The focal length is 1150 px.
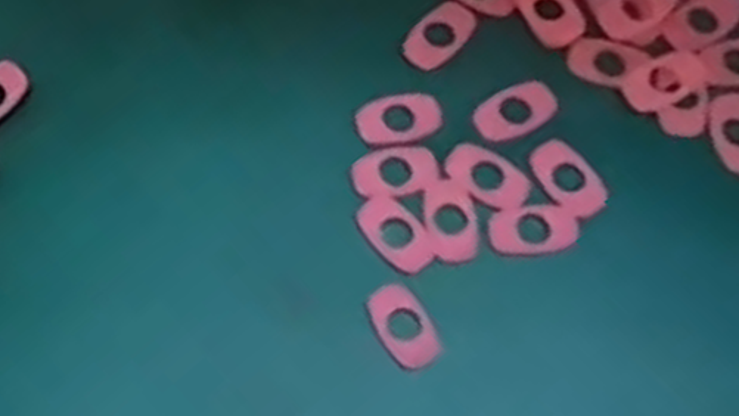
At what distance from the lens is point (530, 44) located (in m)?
0.490

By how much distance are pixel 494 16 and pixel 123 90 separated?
158 millimetres

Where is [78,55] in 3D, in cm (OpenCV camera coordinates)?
(-11.9, -6.3, 46.2)

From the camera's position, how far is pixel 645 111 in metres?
0.483

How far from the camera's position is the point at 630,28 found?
0.491m

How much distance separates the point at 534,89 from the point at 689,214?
77 millimetres

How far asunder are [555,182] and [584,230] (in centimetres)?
2.2

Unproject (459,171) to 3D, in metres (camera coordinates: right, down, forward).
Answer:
(0.035, -0.014, 0.467)

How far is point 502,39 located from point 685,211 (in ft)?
0.328

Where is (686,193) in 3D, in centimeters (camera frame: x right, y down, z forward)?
(12.3, -0.5, 47.6)

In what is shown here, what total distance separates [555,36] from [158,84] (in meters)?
0.165

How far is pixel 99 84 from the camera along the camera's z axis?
465 millimetres

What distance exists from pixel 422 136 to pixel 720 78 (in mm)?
120

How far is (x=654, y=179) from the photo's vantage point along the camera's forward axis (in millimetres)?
474

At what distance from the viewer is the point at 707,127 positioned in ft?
1.578

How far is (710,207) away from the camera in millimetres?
476

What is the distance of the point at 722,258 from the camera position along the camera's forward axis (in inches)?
18.62

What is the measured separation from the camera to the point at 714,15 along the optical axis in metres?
0.499
